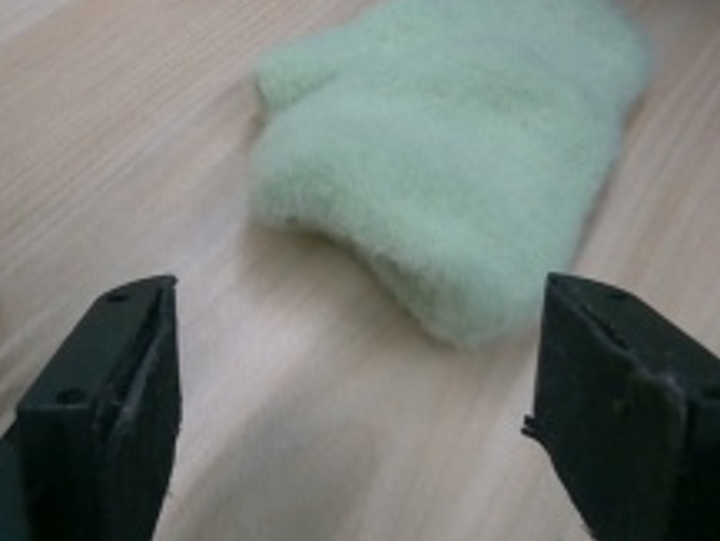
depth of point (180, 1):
19.0 centimetres
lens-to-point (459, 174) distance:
14.8 centimetres
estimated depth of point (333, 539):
13.0 centimetres
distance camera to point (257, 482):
13.3 centimetres
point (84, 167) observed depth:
15.9 centimetres
